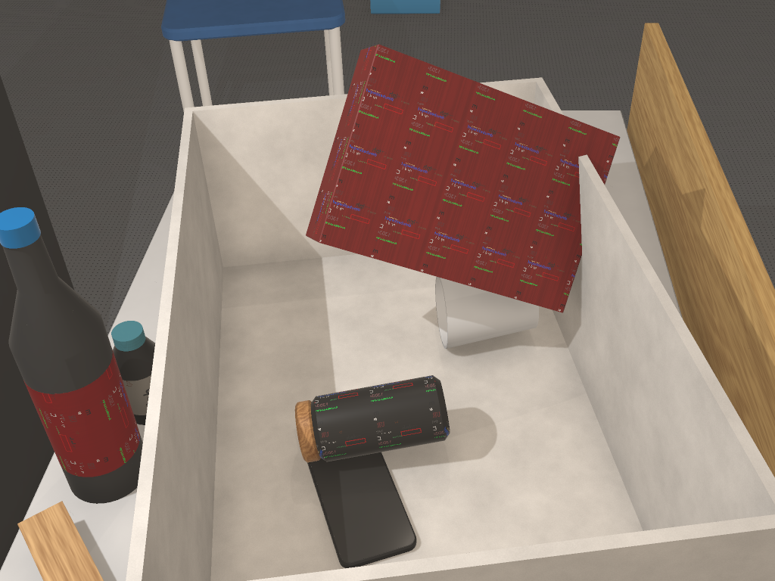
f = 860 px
I'd like the distance from the camera to the jar near (372, 420). Answer in m.
=> 0.784m
is the bottle near (70, 370) further away than 0.3m from cam
(yes/no)
=> yes
Does the phone near (362, 509) or the cup near (478, 314) sit farther from the camera?
=> the cup
In this image, is the point at (390, 288) over 0.8m away from the camera? (yes/no)
=> yes
Between the jar near (372, 420) and the cup near (478, 314), what's the distance (m)?
=> 0.186m
How far back from the lens is the point at (718, 471) (m)?
=> 0.598m
